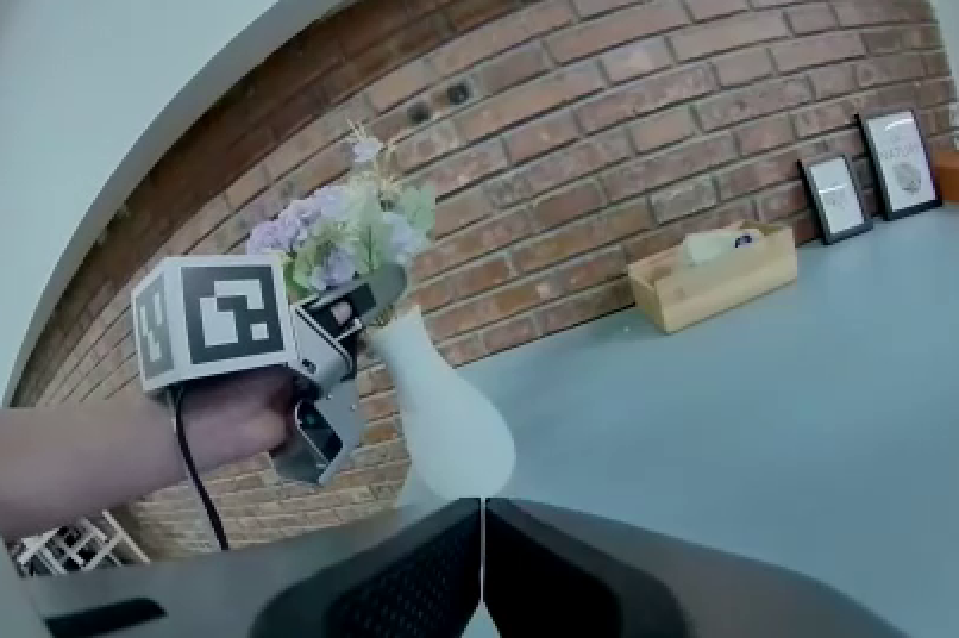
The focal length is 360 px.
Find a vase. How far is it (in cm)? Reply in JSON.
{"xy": [458, 439], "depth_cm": 32.4}
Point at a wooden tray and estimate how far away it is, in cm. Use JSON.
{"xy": [674, 294], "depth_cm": 45.3}
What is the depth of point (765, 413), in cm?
28.7
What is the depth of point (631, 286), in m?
0.599
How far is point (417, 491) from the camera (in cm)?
39.4
